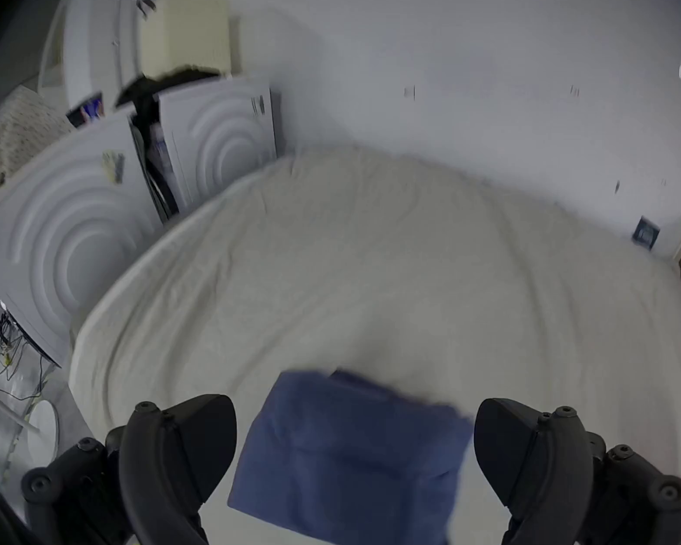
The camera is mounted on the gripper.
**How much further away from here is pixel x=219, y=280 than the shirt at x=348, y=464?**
About 0.223m further away.

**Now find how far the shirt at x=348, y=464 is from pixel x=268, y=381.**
About 0.143m apart.

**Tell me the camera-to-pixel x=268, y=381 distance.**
The depth is 0.279m.

